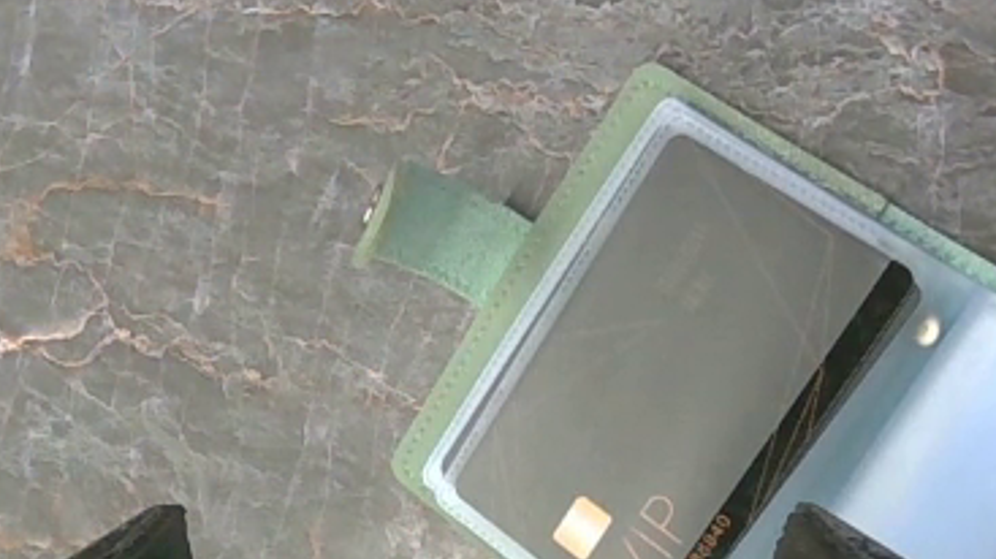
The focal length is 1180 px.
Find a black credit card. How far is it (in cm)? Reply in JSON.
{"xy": [725, 310], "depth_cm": 22.1}
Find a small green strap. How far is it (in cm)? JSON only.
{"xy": [438, 229], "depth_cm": 24.3}
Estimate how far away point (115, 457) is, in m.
0.30
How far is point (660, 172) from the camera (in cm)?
22.7
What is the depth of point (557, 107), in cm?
25.0
